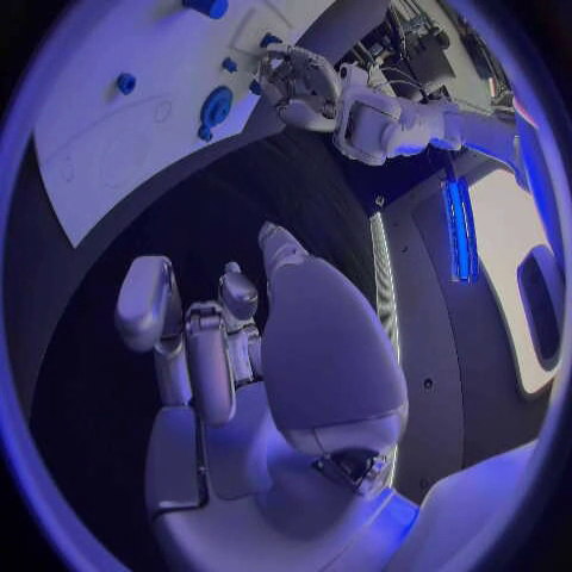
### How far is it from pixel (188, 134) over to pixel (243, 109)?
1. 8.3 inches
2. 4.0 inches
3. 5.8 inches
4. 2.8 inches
3. 5.8 inches

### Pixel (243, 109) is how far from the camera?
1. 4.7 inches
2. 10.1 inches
2. 10.1 inches

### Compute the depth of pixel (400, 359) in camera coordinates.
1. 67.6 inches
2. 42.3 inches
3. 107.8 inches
2. 42.3 inches

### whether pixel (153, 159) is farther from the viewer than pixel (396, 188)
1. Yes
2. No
2. No

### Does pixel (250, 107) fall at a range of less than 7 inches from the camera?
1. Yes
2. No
2. No

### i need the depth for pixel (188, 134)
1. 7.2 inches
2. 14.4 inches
1. 7.2 inches

